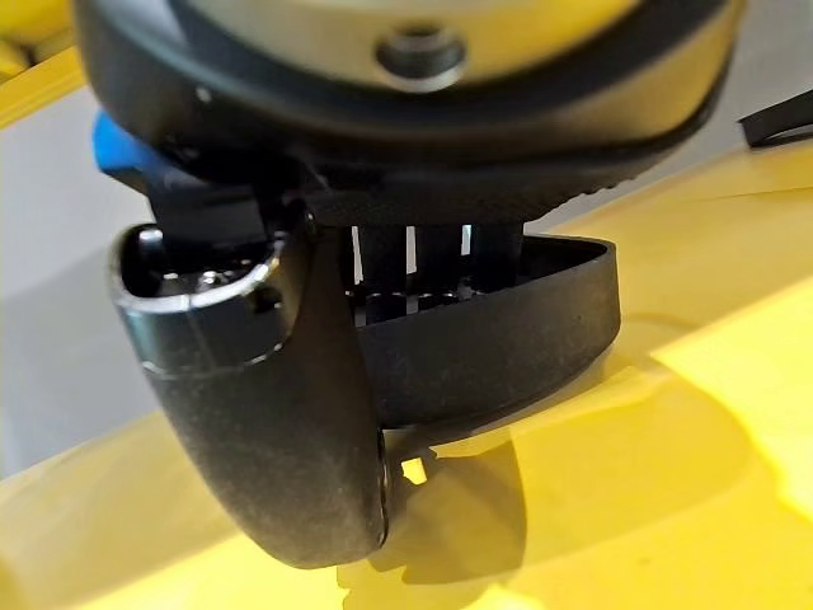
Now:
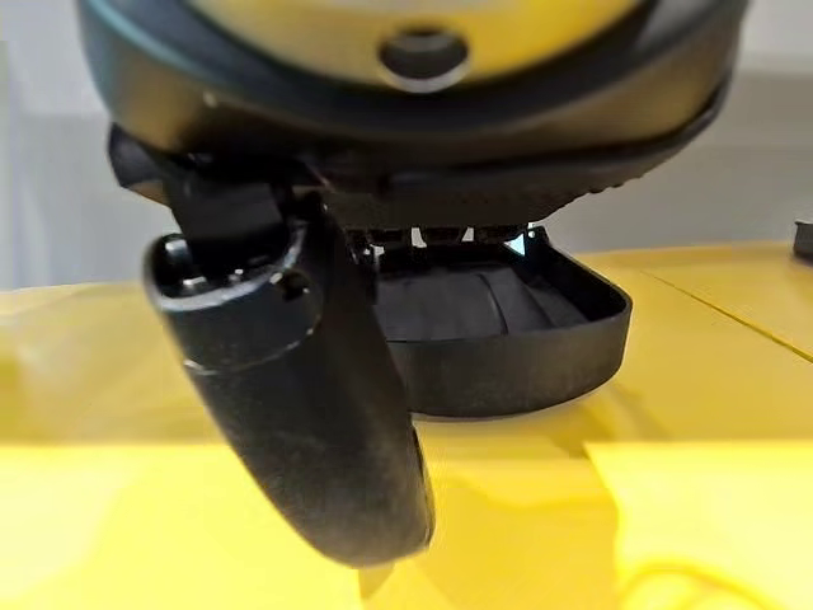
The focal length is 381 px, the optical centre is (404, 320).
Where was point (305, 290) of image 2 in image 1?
on the gripper
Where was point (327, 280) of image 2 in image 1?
on the gripper
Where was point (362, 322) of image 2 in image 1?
on the gripper
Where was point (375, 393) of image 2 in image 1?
on the gripper
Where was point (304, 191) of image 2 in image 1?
on the gripper
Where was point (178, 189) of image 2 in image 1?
on the gripper
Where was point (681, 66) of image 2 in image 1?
on the gripper
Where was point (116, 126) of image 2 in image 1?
on the gripper
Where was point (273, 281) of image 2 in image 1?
moved
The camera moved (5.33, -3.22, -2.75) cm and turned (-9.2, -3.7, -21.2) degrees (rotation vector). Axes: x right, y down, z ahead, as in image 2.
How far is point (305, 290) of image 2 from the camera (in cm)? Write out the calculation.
Match in image 1: it moves with the camera, so can't triangulate
Estimated depth: about 6.3 cm
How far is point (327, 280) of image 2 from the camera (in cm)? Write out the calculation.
Match in image 1: it moves with the camera, so can't triangulate
Estimated depth: about 6.6 cm
